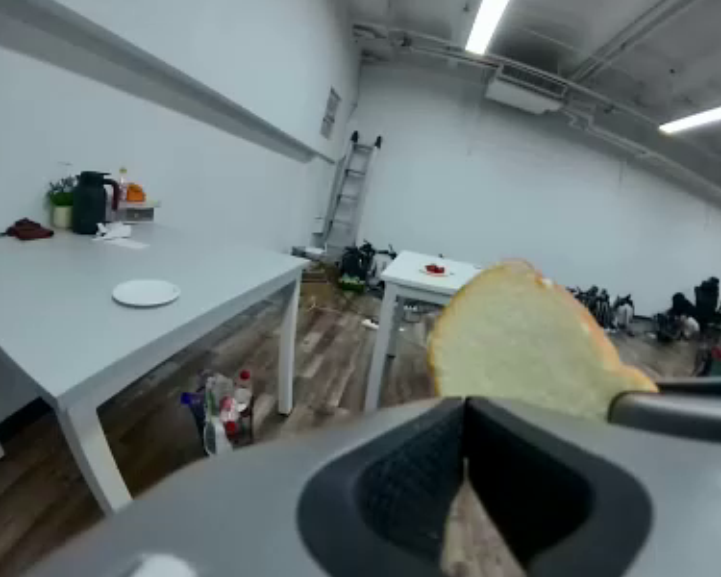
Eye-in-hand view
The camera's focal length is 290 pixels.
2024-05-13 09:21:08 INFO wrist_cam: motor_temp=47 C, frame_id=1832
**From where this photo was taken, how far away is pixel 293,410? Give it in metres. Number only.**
1.40

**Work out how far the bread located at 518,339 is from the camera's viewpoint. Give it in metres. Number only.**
0.13

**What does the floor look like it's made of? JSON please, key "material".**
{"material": "wood or wood-look planks"}

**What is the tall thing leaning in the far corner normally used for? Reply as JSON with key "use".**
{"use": "climbing up to reach high places"}

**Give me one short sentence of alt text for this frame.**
A slice of bread is seen close up in front of white tables in a white-walled room.

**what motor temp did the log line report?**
47 C

